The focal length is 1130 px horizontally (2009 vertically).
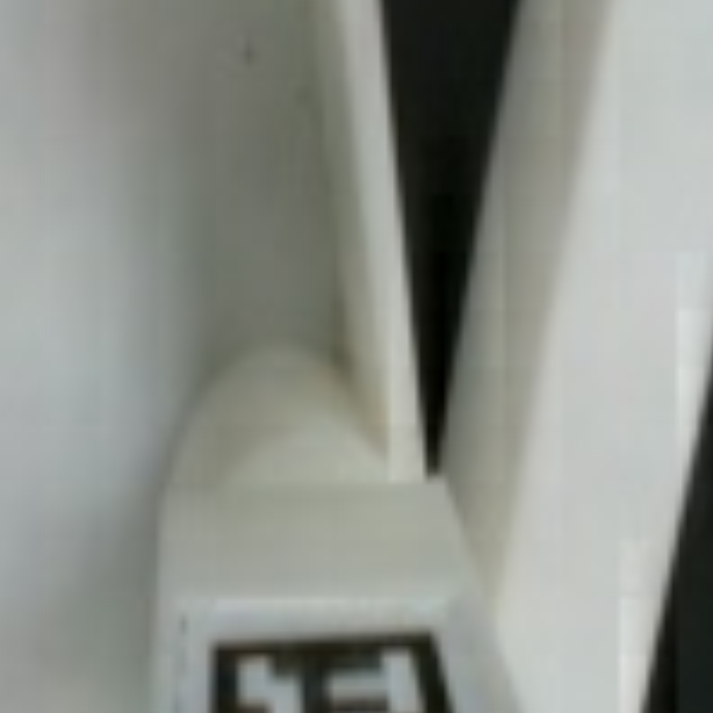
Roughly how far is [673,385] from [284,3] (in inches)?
2.22

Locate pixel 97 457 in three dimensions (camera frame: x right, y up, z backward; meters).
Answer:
(-0.035, -0.008, -0.152)

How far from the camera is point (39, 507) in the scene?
151 mm

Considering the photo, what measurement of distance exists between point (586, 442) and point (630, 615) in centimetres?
1.4

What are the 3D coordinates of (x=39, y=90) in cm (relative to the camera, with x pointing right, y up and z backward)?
(-4.1, 1.9, -14.6)

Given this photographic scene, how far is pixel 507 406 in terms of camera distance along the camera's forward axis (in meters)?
0.141

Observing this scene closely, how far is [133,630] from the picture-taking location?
0.156m

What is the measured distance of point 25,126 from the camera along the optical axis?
0.478 feet

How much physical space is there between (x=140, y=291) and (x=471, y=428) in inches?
1.77

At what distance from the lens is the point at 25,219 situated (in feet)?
0.482

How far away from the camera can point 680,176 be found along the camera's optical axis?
0.441 ft

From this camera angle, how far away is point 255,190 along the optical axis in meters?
0.153

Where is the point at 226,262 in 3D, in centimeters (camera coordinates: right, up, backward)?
(-1.7, 0.7, -15.3)

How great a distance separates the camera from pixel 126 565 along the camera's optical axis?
6.09 inches

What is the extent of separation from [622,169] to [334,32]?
0.036 metres

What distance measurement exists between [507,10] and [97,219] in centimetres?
5.7

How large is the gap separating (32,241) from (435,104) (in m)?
0.055

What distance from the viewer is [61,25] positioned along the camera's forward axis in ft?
0.477
